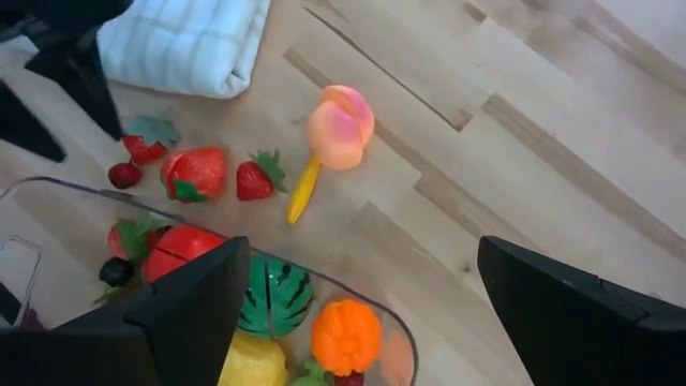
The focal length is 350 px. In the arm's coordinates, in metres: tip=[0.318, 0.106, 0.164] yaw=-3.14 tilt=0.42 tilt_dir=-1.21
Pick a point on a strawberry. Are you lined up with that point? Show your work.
Strawberry: at (261, 175)
Spot straight below the gripper: (389, 222)
Offset right in the image ~ -0.098 m
Offset up in the image ~ 0.036 m
Image right, in the arm's axes = (cos(yaw), sin(yaw)) = (cos(-3.14), sin(-3.14)) = (-1.000, -0.002)
Image up, in the arm's axes = (-sin(yaw), cos(yaw)) = (0.002, -1.000)
Move = offset right * image right + offset up * image up = -0.098 * (-1.000, -0.002) + 0.036 * (0.002, -1.000) = (0.098, -0.036) m
Goal = tip + move = (0.318, 0.106) + (0.098, -0.036) = (0.416, 0.070) m
Distance to move = sqrt(0.098**2 + (-0.036)**2) = 0.104 m
Lined up (within 0.02 m)? 0.104 >= 0.02, so no
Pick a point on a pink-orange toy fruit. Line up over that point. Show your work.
Pink-orange toy fruit: at (341, 118)
Spot straight below the gripper: (389, 222)
Offset right in the image ~ -0.033 m
Offset up in the image ~ 0.075 m
Image right, in the arm's axes = (cos(yaw), sin(yaw)) = (cos(-3.14), sin(-3.14)) = (-1.000, -0.002)
Image up, in the arm's axes = (-sin(yaw), cos(yaw)) = (0.002, -1.000)
Move = offset right * image right + offset up * image up = -0.033 * (-1.000, -0.002) + 0.075 * (0.002, -1.000) = (0.033, -0.075) m
Goal = tip + move = (0.318, 0.106) + (0.033, -0.075) = (0.351, 0.031) m
Distance to move = sqrt(0.033**2 + (-0.075)**2) = 0.082 m
Lined up already (within 0.02 m)? 0.082 >= 0.02, so no
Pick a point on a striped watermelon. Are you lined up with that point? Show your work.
Striped watermelon: at (280, 283)
Spot straight below the gripper: (389, 222)
Offset right in the image ~ -0.070 m
Offset up in the image ~ -0.038 m
Image right, in the arm's axes = (cos(yaw), sin(yaw)) = (cos(-3.14), sin(-3.14)) = (-1.000, -0.002)
Image up, in the arm's axes = (-sin(yaw), cos(yaw)) = (0.002, -1.000)
Move = offset right * image right + offset up * image up = -0.070 * (-1.000, -0.002) + (-0.038) * (0.002, -1.000) = (0.070, 0.038) m
Goal = tip + move = (0.318, 0.106) + (0.070, 0.038) = (0.388, 0.144) m
Distance to move = sqrt(0.070**2 + 0.038**2) = 0.080 m
Lined up (within 0.02 m)? 0.080 >= 0.02, so no
